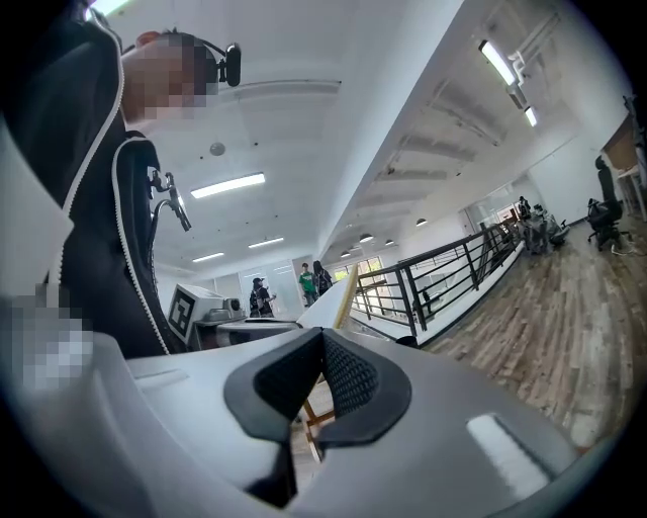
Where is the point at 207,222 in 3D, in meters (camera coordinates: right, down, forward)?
(-3.391, -0.863, 3.790)

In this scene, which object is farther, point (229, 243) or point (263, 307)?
point (229, 243)

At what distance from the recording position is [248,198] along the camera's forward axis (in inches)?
140.75

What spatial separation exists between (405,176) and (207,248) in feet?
24.242

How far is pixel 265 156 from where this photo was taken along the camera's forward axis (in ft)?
8.438

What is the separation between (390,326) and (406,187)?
17.395 feet

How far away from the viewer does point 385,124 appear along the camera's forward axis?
3.603ft

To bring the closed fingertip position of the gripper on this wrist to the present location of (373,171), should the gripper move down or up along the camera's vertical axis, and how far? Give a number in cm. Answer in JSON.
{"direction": "up", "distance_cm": 99.7}

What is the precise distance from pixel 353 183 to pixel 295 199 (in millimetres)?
2662

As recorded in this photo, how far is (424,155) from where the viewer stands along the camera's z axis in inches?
142.96

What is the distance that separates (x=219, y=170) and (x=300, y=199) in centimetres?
233.8

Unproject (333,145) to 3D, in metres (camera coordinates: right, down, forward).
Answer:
(0.153, -1.813, 2.296)

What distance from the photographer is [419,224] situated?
241.63 inches

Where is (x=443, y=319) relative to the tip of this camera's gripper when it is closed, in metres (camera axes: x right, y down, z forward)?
(1.589, 0.844, 1.523)

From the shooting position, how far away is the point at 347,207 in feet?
8.087

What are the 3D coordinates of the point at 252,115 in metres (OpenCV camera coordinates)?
(-1.083, -2.049, 1.722)

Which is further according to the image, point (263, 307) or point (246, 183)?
point (263, 307)

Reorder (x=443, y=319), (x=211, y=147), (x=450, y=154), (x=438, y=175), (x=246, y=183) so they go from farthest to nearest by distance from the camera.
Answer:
(x=438, y=175) → (x=450, y=154) → (x=246, y=183) → (x=443, y=319) → (x=211, y=147)

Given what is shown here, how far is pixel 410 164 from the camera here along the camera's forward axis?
13.171 ft

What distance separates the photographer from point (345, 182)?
7.452 feet

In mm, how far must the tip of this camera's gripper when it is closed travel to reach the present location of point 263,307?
3292

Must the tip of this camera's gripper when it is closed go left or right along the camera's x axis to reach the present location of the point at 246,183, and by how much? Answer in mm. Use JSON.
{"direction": "left", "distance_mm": 1170}

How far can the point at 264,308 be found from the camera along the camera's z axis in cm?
296.4

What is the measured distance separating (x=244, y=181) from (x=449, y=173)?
280.79 inches

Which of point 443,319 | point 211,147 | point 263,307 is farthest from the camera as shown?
point 263,307

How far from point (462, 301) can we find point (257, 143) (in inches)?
168.65

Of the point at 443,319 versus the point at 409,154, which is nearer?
the point at 443,319
